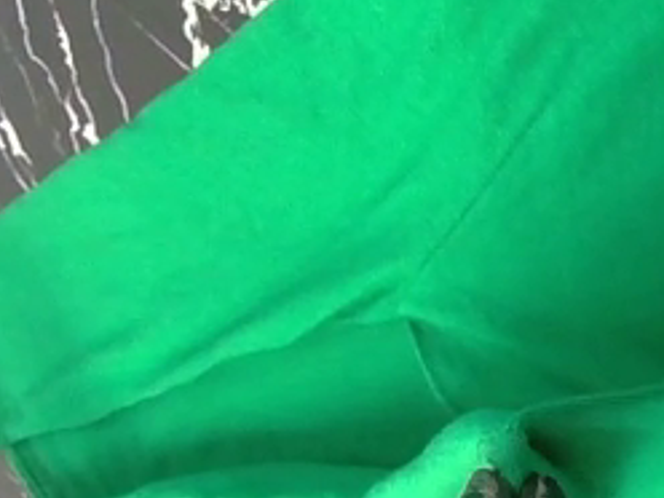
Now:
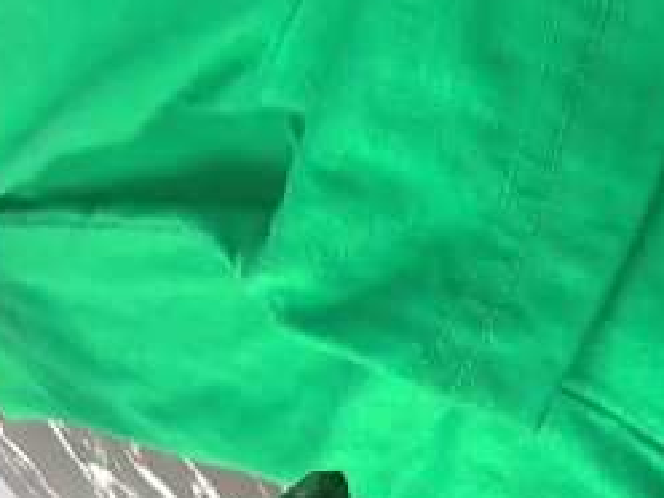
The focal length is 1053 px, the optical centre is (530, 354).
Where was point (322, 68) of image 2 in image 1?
[443, 291]
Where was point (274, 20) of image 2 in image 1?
[415, 264]
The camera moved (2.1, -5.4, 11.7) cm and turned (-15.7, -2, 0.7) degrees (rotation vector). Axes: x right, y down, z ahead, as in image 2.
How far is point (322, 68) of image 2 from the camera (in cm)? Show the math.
In image 1: (443, 291)
Lens distortion: small
With the camera's turn undone = (443, 291) rotated by (15.7, 2, -0.7) degrees = (474, -10)
Parallax in x = 474 - 322 = 152 px
Pixels from centre = 474 - 530 = -56 px
Depth = (focal length * move right - pixels from centre * move ahead) / parallax = (1053 * 2.1 - (-56) * 11.7) / 152 = (2211.3 - (-655.2)) / 152 = 2866.5 / 152 = 18.9 cm
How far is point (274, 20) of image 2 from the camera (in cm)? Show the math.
In image 1: (415, 264)
Lens distortion: small
With the camera's turn undone = (415, 264) rotated by (15.7, 2, -0.7) degrees = (443, -39)
Parallax in x = 443 - 274 = 169 px
Pixels from centre = 443 - 530 = -87 px
Depth = (focal length * move right - pixels from centre * move ahead) / parallax = (1053 * 2.1 - (-87) * 11.7) / 169 = (2211.3 - (-1017.9)) / 169 = 3229.2 / 169 = 19.1 cm
